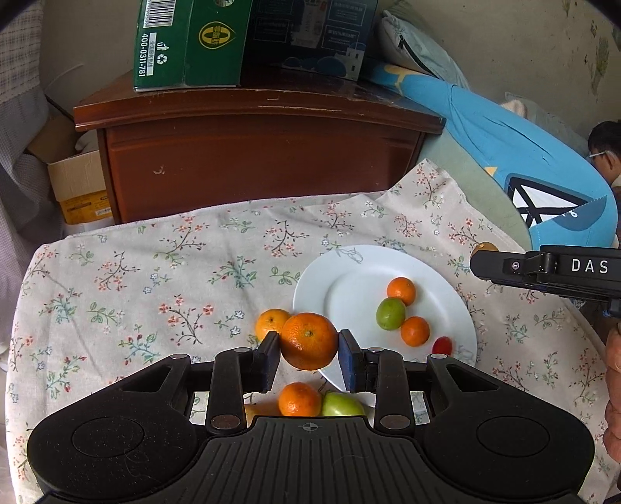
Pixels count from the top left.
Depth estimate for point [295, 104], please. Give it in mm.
Around 284 mm
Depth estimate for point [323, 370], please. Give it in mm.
Around 226 mm
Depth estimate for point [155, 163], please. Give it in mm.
Around 284 mm
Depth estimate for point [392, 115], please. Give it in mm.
Around 335 mm
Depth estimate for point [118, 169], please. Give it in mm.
Around 268 mm
